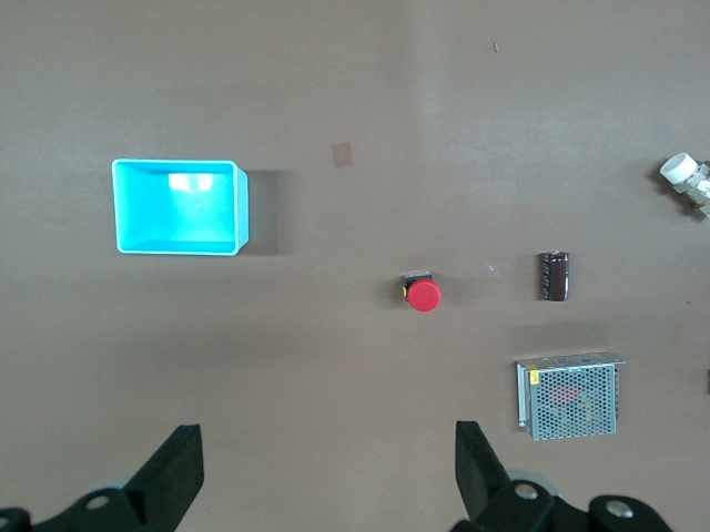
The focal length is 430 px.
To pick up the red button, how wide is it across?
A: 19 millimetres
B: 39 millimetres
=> B
